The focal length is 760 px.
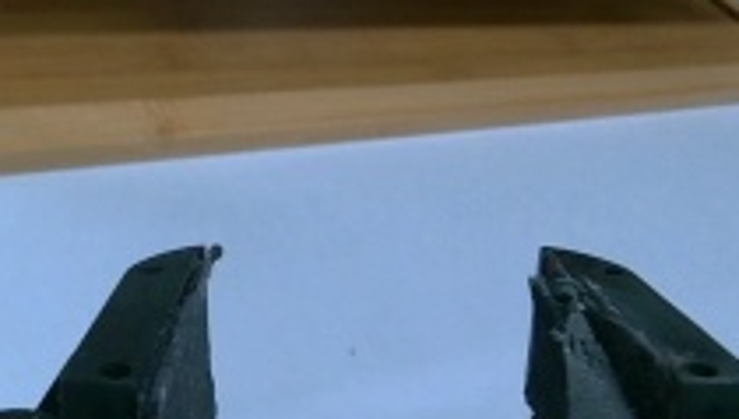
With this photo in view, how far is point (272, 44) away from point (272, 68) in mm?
17

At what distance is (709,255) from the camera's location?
0.296 m

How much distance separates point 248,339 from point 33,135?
3.62 inches

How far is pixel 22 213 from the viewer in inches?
8.33

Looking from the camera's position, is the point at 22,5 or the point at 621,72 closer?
the point at 22,5

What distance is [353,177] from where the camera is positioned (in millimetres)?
267

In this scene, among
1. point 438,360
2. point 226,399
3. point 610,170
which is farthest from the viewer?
point 610,170

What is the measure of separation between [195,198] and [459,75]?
0.460 feet

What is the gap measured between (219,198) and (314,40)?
10.3 cm

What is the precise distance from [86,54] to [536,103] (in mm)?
179

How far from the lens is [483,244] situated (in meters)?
0.262

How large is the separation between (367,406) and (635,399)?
0.125 m

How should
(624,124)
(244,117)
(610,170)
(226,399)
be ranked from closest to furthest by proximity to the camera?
(226,399)
(244,117)
(610,170)
(624,124)

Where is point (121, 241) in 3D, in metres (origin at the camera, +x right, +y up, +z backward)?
(-0.072, -0.009, -0.215)

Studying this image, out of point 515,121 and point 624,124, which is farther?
point 624,124

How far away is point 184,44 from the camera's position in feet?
0.941

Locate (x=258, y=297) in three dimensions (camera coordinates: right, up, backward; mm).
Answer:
(-32, -25, -215)

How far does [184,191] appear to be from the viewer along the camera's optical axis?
238mm

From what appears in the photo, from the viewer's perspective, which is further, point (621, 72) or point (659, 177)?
point (621, 72)

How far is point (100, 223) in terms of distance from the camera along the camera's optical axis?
0.218 meters

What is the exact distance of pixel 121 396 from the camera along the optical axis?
6.8 cm

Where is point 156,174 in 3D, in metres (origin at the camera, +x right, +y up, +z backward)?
(-0.068, 0.011, -0.240)

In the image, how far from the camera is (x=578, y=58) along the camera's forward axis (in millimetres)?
373
